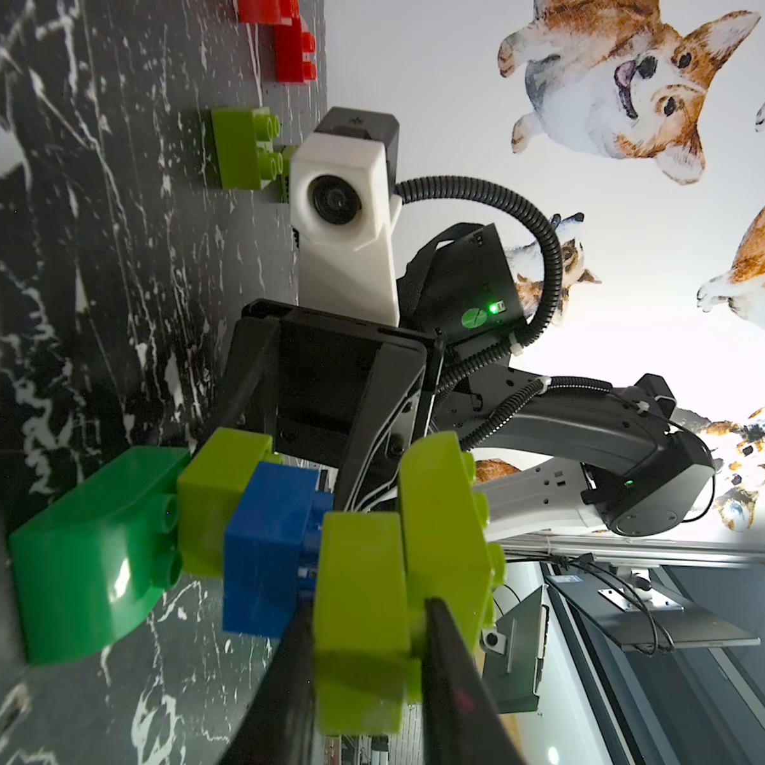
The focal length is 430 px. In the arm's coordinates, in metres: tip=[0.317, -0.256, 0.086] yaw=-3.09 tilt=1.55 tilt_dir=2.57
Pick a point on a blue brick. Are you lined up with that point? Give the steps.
Blue brick: pixel (268, 543)
Spot straight below the gripper: (93, 608)
Error right in the picture ~ 0.015 m
Error up in the picture ~ -0.006 m, after correcting for the viewing angle (in raw pixels, the point is above the landing spot)
Picture right, in the arm's axes = (cos(yaw), sin(yaw)) = (cos(-3.09), sin(-3.09)) = (-0.999, -0.052)
Picture up, in the arm's axes = (-sin(yaw), cos(yaw)) = (0.052, -0.999)
Move = error right * picture right + error up * picture up = 0.015 * (-0.999, -0.052) + (-0.006) * (0.052, -0.999) = (-0.015, 0.005) m
New position = tip + move = (0.317, -0.256) + (-0.015, 0.005) = (0.302, -0.251) m
Length of the move = sqrt((-0.015)**2 + 0.005**2) = 0.016 m
Lined up (within 0.02 m)? 0.016 < 0.02, so yes
